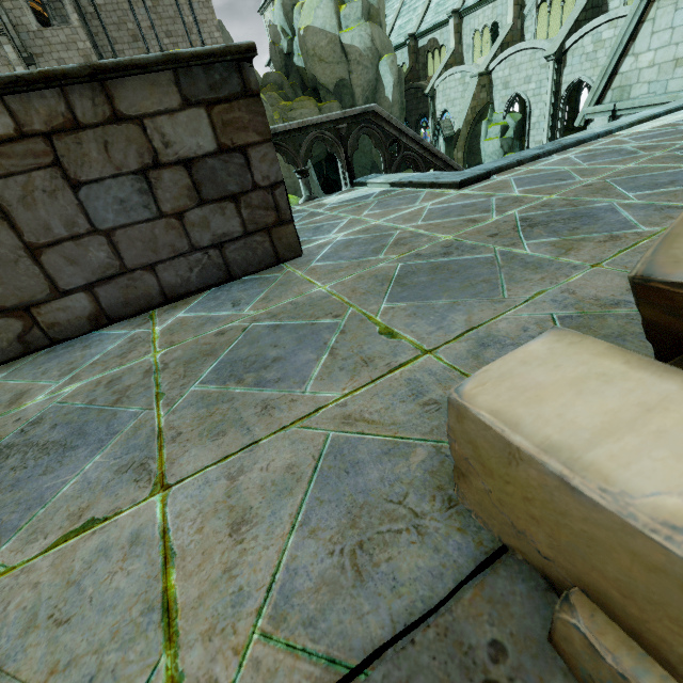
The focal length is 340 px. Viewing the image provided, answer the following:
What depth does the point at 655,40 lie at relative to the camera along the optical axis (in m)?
8.57

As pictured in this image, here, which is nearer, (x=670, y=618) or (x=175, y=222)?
(x=670, y=618)

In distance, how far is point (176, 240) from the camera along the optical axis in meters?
2.79

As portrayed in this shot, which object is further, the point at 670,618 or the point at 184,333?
the point at 184,333

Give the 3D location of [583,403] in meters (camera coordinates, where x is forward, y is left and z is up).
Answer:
(0.61, -0.43, -0.11)

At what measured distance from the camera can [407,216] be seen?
12.5 ft

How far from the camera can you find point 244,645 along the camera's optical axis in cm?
78

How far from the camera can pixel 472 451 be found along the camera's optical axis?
0.71 meters

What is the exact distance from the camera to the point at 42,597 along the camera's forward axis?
3.19 ft

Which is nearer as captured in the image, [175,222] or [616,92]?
[175,222]

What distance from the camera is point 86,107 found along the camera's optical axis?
7.37ft

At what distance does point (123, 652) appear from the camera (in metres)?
0.82

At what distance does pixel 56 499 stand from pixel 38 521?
3.2 inches

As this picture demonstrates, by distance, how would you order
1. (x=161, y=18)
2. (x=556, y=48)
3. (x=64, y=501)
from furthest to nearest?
1. (x=161, y=18)
2. (x=556, y=48)
3. (x=64, y=501)

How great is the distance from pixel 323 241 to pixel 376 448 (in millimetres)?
2862

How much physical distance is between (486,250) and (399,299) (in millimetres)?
890

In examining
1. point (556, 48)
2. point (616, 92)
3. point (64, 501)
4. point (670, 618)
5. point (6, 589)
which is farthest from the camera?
point (556, 48)

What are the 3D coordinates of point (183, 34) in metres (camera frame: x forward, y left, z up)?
(26.08, 12.10, 23.43)

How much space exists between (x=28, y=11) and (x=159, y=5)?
8444 millimetres

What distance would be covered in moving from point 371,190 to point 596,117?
8.96 meters

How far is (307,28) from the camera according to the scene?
30.4 metres

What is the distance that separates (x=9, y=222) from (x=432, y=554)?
313cm

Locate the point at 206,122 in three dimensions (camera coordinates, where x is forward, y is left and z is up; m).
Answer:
(2.58, 1.02, 1.66)
